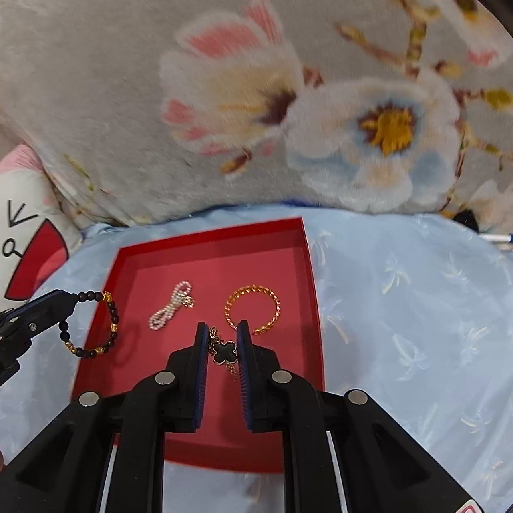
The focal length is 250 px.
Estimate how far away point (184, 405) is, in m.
0.071
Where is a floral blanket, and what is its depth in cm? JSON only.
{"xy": [153, 113], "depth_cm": 25.7}
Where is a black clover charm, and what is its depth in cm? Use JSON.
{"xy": [225, 351], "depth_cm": 12.7}
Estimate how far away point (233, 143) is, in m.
0.277
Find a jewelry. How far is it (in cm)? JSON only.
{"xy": [180, 297], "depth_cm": 28.6}
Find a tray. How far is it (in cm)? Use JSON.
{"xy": [267, 254], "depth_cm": 29.9}
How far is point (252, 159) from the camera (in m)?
0.292
